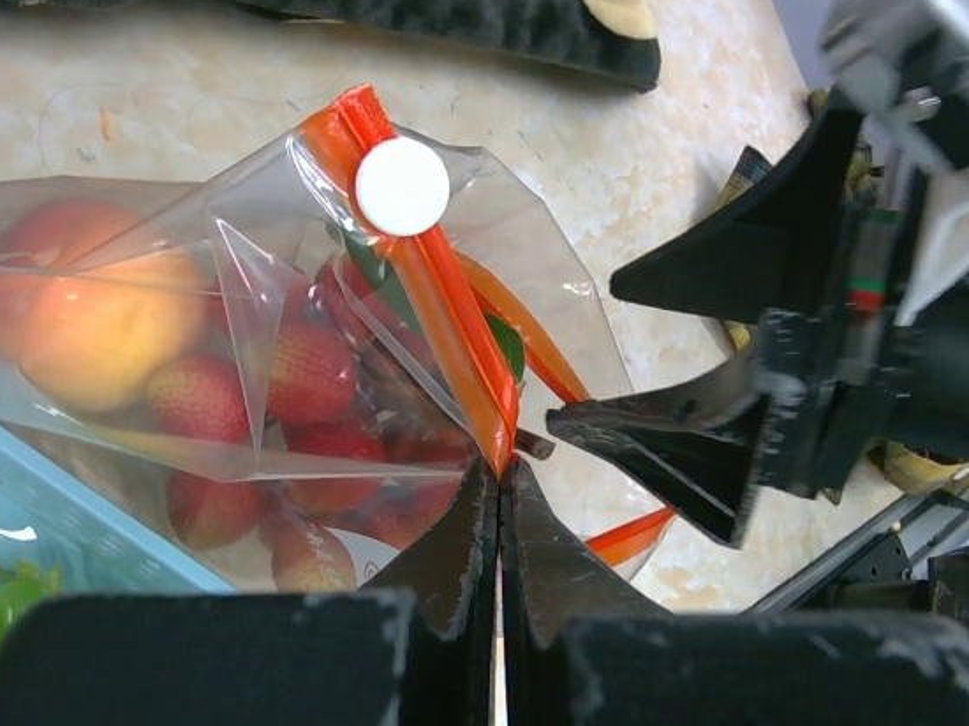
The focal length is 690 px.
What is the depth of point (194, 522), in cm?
25.5
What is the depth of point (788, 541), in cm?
48.2
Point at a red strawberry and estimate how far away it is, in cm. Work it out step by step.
Position in the image: (194, 395)
Opposite edges: (147, 399), (244, 399)
Size in pixels = 244 - 147 = 97 px
Physical size ~ 3.5 cm
Depth = focal length * physical size / size in pixels = 690 * 3.5 / 97 = 24.9 cm
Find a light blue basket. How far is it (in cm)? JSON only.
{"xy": [2, 503], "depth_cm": 25.3}
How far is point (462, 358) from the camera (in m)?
0.126
